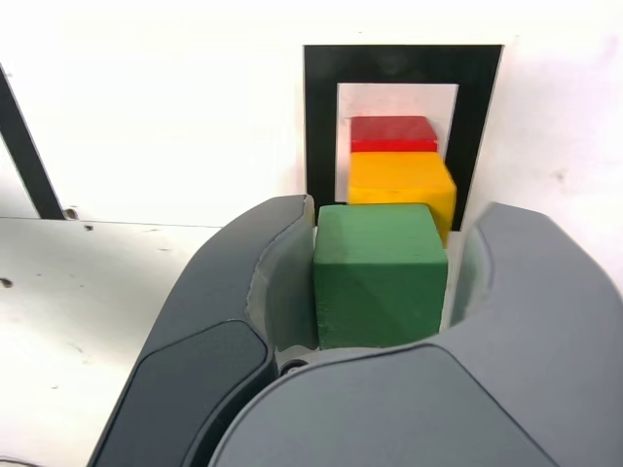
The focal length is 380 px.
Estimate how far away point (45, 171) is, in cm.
24.5
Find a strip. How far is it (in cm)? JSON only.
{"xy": [24, 147], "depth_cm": 23.7}
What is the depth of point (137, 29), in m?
0.195
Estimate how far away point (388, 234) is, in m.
0.125
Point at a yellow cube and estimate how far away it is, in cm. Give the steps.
Pixel: (401, 186)
Edge pixels: (348, 198), (455, 198)
Apparent size = 455 - 348 = 107 px
Real size: about 3.9 cm
Distance = focal length * real size / apparent size = 380 * 3.9 / 107 = 13.9 cm
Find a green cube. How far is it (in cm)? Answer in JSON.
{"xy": [381, 272], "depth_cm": 11.4}
